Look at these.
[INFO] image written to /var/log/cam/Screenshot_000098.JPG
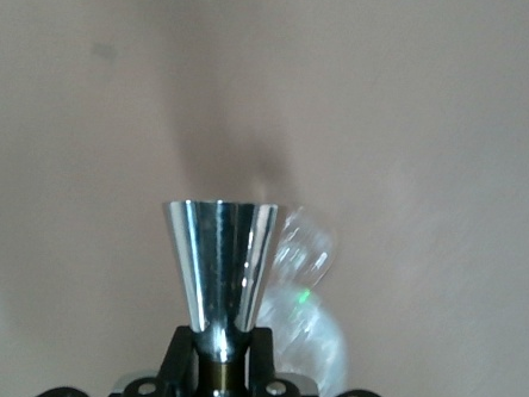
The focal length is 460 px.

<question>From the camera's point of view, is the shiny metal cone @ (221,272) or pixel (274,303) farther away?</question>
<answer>Pixel (274,303)</answer>
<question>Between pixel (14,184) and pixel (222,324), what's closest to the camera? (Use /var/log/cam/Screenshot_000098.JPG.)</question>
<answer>Pixel (222,324)</answer>
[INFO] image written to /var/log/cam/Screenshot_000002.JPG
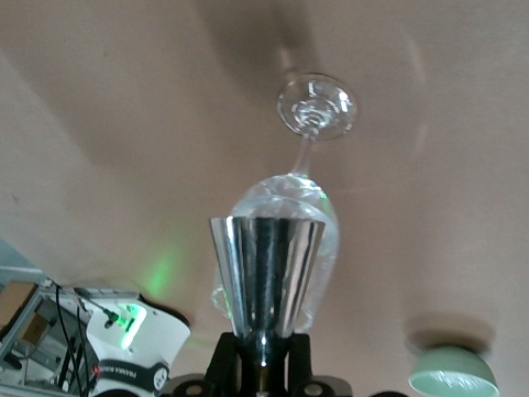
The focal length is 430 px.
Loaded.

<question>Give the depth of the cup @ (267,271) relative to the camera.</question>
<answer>0.135 m</answer>
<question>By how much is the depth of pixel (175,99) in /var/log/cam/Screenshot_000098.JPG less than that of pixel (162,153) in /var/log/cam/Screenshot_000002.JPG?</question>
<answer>0.129 m</answer>
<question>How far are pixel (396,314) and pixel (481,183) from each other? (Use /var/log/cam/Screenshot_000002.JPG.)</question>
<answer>0.299 m</answer>
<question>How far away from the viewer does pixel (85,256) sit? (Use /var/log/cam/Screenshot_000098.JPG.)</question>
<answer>0.400 m</answer>
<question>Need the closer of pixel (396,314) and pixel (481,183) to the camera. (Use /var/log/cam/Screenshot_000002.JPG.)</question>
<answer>Pixel (481,183)</answer>
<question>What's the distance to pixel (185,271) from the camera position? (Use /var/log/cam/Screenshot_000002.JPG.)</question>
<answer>0.682 m</answer>
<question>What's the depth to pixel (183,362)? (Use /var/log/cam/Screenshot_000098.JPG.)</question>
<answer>0.136 m</answer>
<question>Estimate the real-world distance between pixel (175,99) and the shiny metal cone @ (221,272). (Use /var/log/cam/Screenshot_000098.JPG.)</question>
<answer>0.238 m</answer>
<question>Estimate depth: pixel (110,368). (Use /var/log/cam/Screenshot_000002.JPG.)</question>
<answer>0.761 m</answer>
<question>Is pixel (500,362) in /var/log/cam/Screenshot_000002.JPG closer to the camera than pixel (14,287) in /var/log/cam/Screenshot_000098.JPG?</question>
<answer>No</answer>
